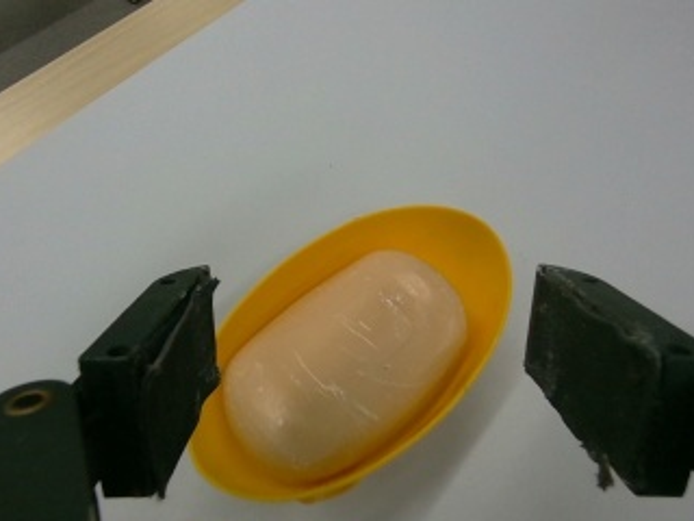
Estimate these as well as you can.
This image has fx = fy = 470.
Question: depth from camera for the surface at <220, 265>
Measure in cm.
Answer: Estimated at 24.4 cm.

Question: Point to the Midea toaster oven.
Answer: I can't see the Midea toaster oven here.

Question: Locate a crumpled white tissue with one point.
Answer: I don't see the crumpled white tissue anywhere in the frame.

